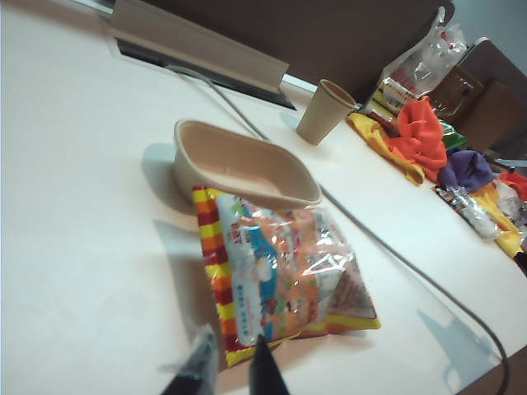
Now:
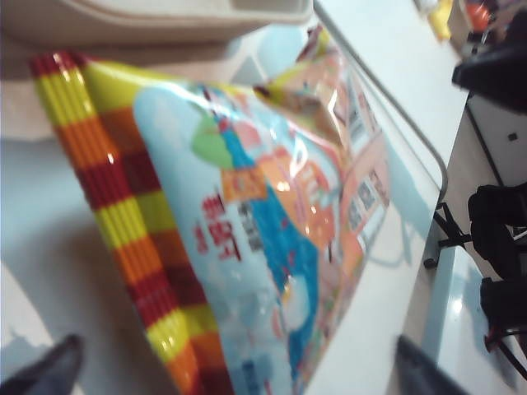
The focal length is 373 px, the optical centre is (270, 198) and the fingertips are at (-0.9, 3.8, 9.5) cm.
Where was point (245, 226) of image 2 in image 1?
[244, 233]
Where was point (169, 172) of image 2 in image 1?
[222, 215]
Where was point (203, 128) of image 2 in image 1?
[236, 204]
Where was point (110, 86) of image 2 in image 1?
[211, 193]
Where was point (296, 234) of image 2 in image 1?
[267, 242]
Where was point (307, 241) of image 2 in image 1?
[272, 246]
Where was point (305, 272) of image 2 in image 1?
[270, 258]
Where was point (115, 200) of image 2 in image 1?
[206, 224]
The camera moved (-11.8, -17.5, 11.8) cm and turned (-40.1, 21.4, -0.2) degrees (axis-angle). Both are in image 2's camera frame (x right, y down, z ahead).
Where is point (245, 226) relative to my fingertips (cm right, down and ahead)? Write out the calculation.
In image 1: (244, 233)
Lens distortion: small
Without the rotation = (244, 233) rotated by (40.1, -21.4, 0.2) degrees = (62, -80)
Disparity in y = -80 - 226 = -306 px
Pixels from centre = -80 - 198 = -278 px
Depth = (focal length × move down - pixels from centre × move ahead) / disparity = (373 × (-17.5) - (-278) × 11.8) / (-306) = (-6527.5 - (-3280.4)) / (-306) = -3247.1 / (-306) = 10.6 cm
Right of the camera = (x - centre x) × depth / focal length = (245 - 270) × 10.6 / 373 = -0.7 cm
Down from the camera = (y - centre y) × depth / focal length = (226 - 198) × 10.6 / 373 = 0.8 cm
Offset = (right, down, depth) - fingertips = (-0.7, 0.8, 10.6) - (-0.9, 3.8, 9.5) = (0.2, -3.0, 1.1) cm
Between the fingers? no
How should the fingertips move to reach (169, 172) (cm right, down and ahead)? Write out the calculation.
In image 1: (222, 215)
Lens distortion: small
Without the rotation = (222, 215) rotated by (40.1, -21.4, 0.2) degrees = (20, -116)
Disparity in y = -116 - 172 = -288 px
Pixels from centre = -116 - 198 = -314 px
Depth = (focal length × move down - pixels from centre × move ahead) / disparity = (373 × (-17.5) - (-314) × 11.8) / (-288) = (-6527.5 - (-3705.2)) / (-288) = -2822.3 / (-288) = 9.8 cm
Right of the camera = (x - centre x) × depth / focal length = (169 - 270) × 9.8 / 373 = -2.7 cm
Down from the camera = (y - centre y) × depth / focal length = (172 - 198) × 9.8 / 373 = -0.7 cm
Offset = (right, down, depth) - fingertips = (-2.7, -0.7, 9.8) - (-0.9, 3.8, 9.5) = (-1.8, -4.5, 0.3) cm
Between the fingers? no
